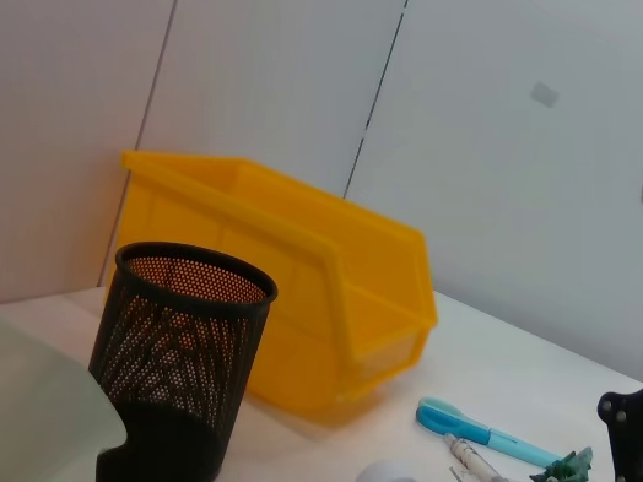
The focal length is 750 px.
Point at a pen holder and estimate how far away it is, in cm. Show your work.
Position in the image: (179, 359)
Endpoints: (92, 350), (246, 388)
Apparent size = √((246 - 92)² + (388 - 350)²) = 159 px
True size ≈ 7.8 cm
Distance = focal length · true size / apparent size = 750 · 7.8 / 159 = 36.8 cm
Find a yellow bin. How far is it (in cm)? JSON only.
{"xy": [307, 274], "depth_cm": 46.6}
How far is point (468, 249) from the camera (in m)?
0.918
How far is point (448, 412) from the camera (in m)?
0.548
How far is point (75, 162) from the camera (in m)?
0.528
